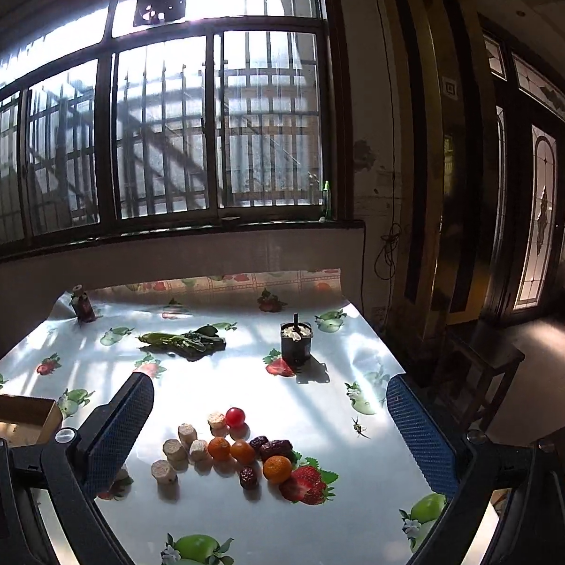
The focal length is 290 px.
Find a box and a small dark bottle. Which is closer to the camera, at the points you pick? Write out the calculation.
Box: at (38, 417), depth ≈ 34.6 cm
Small dark bottle: at (296, 335), depth ≈ 52.9 cm
Compare the depths: 34.6 < 52.9
Closer to the camera: box
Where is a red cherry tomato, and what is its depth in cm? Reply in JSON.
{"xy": [233, 417], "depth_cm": 37.9}
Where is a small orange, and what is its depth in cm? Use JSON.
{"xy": [278, 468], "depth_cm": 29.0}
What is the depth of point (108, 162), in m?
1.28
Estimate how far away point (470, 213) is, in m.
1.09
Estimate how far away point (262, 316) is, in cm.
71.8
